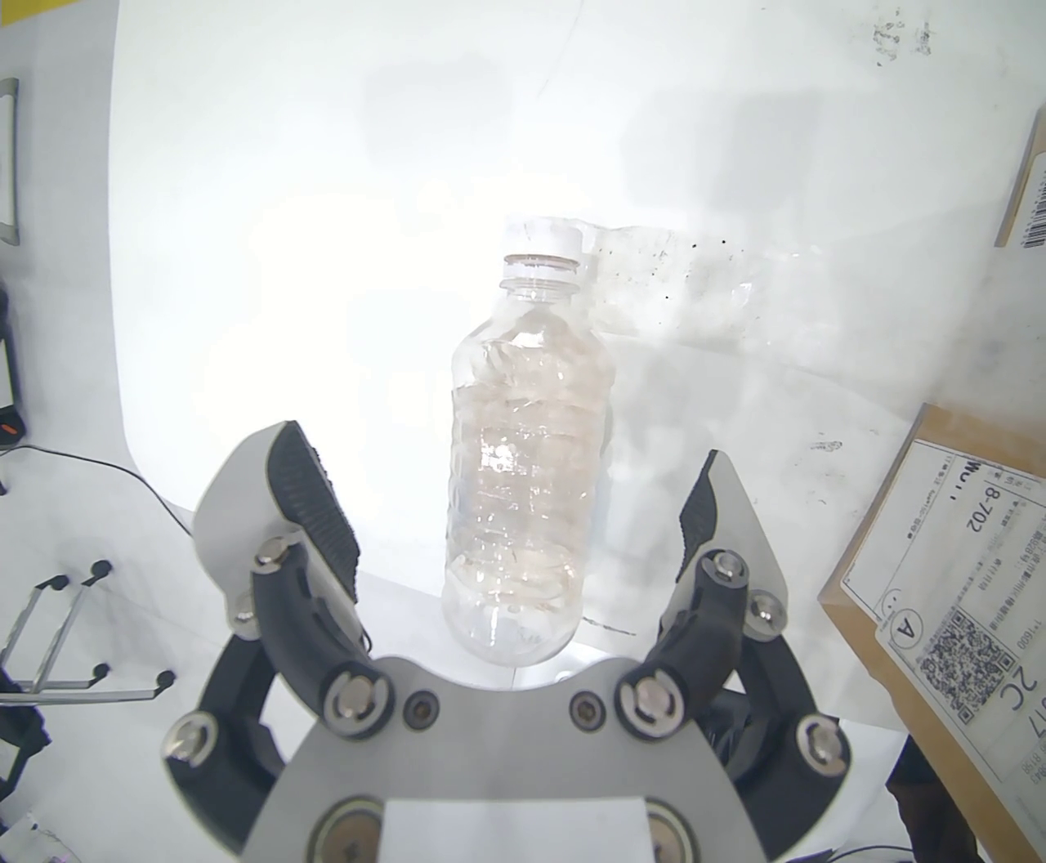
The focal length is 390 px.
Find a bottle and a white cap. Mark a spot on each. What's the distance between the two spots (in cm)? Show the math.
Bottle: pixel (535, 373), depth ≈ 13.3 cm
White cap: pixel (550, 238), depth ≈ 13.7 cm
Offset in the image plane ≈ 4.9 cm
Depth offset = 13.7 − 13.3 = 0.4 cm
Total distance = √(offset in the image plane² + depth offset²) = √(4.9² + 0.4²) = 4.9 cm
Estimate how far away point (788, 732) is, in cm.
6.3
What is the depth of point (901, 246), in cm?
14.6
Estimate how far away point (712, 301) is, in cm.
16.9
